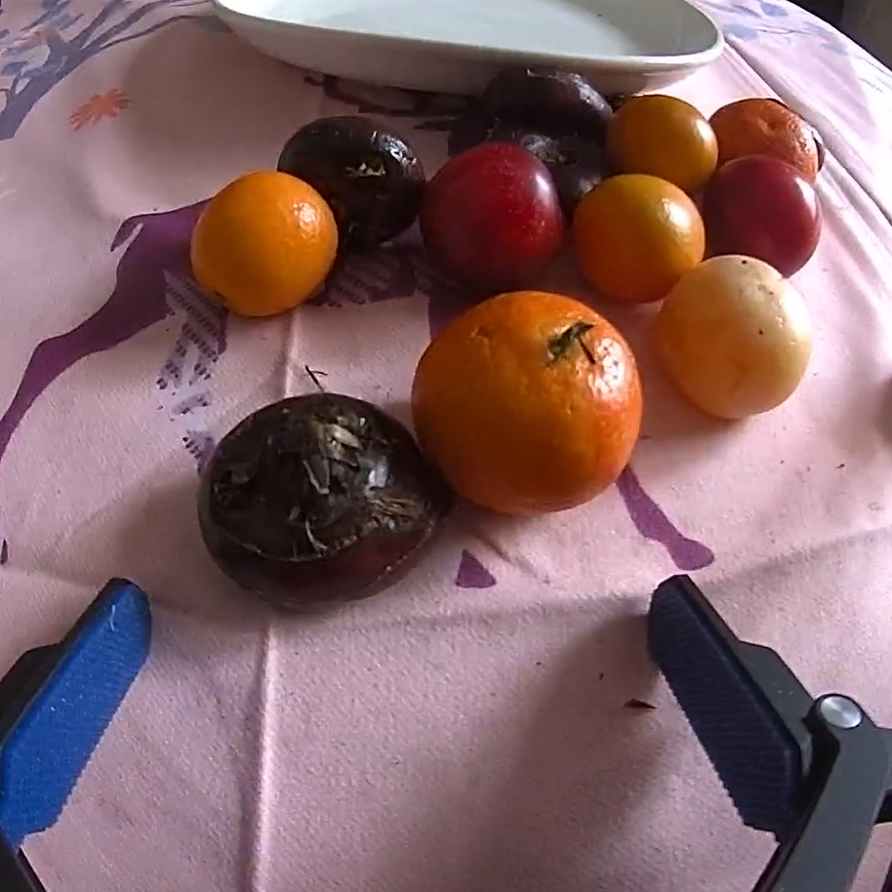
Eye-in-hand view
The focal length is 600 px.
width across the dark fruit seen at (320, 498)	4.0 centimeters
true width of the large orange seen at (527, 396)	4.3 centimeters
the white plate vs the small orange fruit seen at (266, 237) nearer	The small orange fruit
